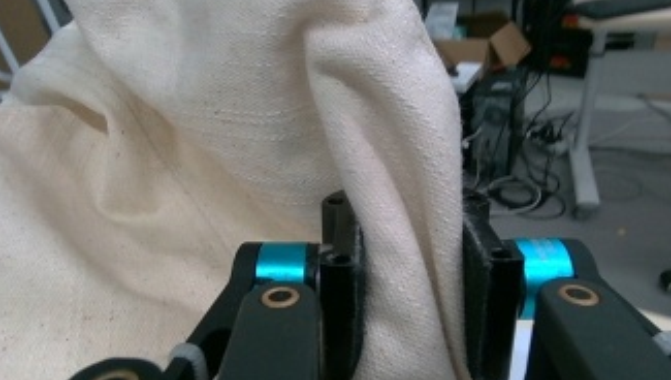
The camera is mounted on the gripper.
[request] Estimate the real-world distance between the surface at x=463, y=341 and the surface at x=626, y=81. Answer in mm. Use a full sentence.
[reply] distance from the surface at x=463, y=341 to the surface at x=626, y=81 is roughly 1802 millimeters
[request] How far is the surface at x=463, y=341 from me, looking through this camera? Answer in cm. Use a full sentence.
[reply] In this image, the depth of the surface at x=463, y=341 is roughly 8.8 centimeters.
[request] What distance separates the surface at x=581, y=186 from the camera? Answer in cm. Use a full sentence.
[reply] The range from the camera to the surface at x=581, y=186 is 149.1 centimeters.
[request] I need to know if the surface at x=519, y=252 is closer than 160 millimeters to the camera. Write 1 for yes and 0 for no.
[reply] 1
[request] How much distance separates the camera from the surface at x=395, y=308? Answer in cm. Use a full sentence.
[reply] The camera is separated from the surface at x=395, y=308 by 8.5 centimeters.
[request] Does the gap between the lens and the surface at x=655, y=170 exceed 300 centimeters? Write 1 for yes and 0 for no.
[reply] 0
